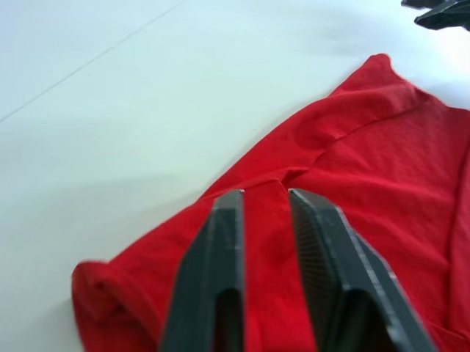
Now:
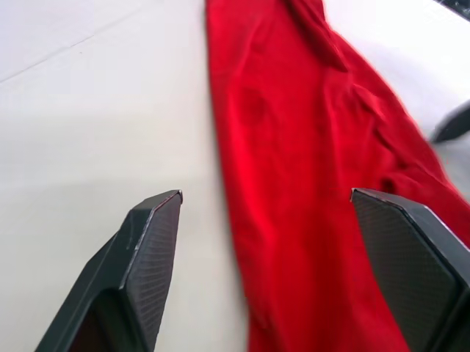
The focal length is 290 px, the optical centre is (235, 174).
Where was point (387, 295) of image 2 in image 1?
on the gripper
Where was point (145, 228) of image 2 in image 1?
on the gripper
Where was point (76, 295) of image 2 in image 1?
on the gripper
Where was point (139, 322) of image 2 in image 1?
on the gripper
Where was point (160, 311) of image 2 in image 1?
on the gripper
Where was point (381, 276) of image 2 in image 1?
on the gripper
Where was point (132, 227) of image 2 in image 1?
on the gripper
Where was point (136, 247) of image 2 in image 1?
on the gripper
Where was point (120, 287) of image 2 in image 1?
on the gripper
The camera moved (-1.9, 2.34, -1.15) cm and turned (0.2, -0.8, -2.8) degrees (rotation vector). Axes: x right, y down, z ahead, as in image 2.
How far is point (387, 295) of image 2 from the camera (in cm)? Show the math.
Same point in image 1: it moves with the camera, so can't triangulate
Depth by eye ~ 7.7 cm
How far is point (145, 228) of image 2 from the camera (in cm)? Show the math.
Same point in image 1: it moves with the camera, so can't triangulate
Depth by eye ~ 6.8 cm
